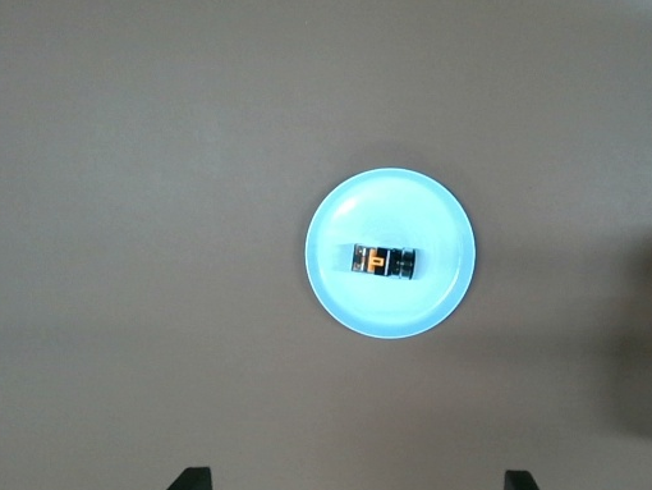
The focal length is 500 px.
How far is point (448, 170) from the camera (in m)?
0.544
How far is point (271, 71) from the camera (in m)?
0.525
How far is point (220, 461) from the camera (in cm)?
61.0
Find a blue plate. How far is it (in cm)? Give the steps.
Pixel: (386, 207)
Edges: (390, 169), (390, 338)
Apparent span = 338 - 169 = 169 px
Physical span: about 18.6 cm
Distance = focal length * physical span / apparent span = 500 * 18.6 / 169 = 55.0 cm
